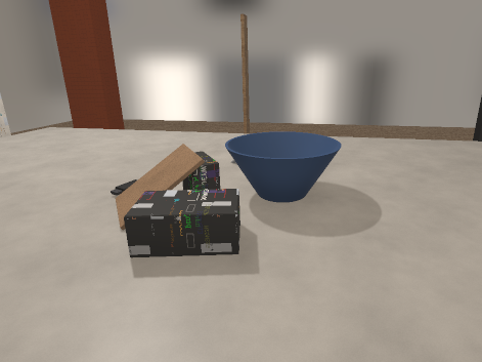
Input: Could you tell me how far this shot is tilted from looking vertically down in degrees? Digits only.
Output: 70
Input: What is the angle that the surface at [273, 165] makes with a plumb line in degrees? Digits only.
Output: 30
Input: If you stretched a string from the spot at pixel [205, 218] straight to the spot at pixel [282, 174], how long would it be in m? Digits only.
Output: 0.115
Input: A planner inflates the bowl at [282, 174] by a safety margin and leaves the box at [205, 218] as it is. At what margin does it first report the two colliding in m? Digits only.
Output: 0.038
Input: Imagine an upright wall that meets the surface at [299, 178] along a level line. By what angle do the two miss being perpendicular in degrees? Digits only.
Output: 59
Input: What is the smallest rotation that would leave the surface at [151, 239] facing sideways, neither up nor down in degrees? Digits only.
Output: 0
